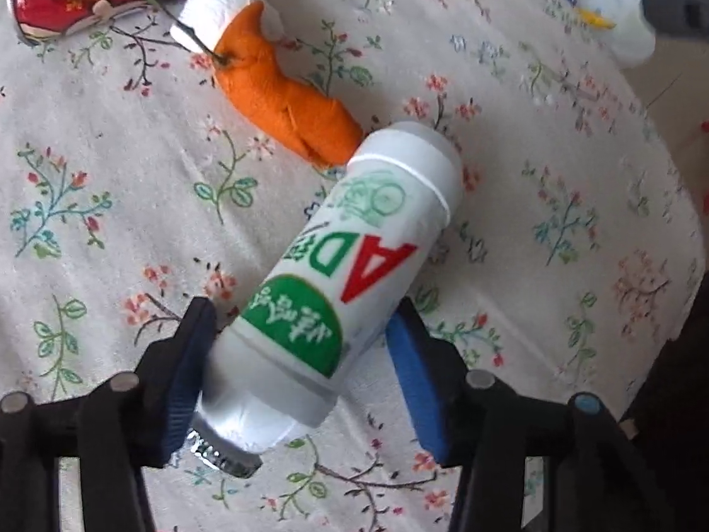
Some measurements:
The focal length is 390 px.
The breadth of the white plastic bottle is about 33 mm.
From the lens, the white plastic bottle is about 86 mm away.
